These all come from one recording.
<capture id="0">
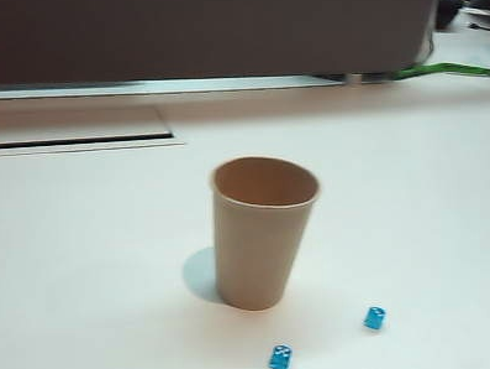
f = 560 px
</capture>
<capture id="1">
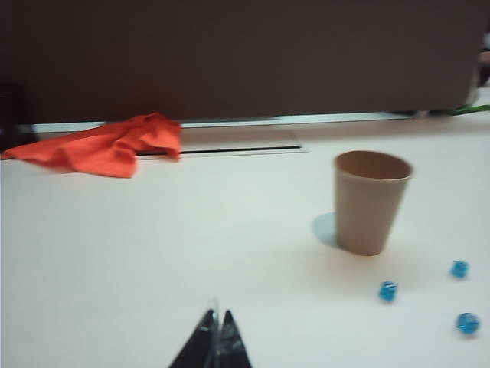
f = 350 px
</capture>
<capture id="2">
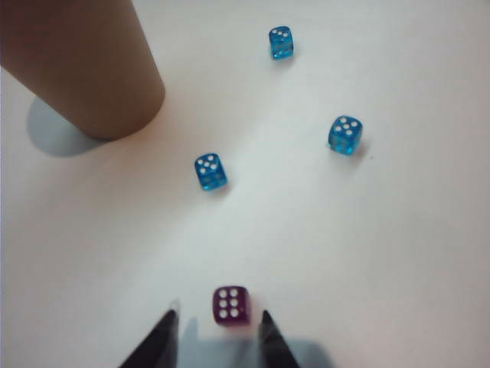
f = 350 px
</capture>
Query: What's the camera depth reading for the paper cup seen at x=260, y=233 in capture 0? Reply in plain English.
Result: I'd estimate 0.362 m.
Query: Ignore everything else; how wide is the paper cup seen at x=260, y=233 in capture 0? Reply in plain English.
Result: The paper cup seen at x=260, y=233 in capture 0: about 0.061 m.
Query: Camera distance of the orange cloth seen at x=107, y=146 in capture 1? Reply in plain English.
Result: Around 0.578 m.
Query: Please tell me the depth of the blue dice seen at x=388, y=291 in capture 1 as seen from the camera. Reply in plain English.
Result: Depth: 0.304 m.
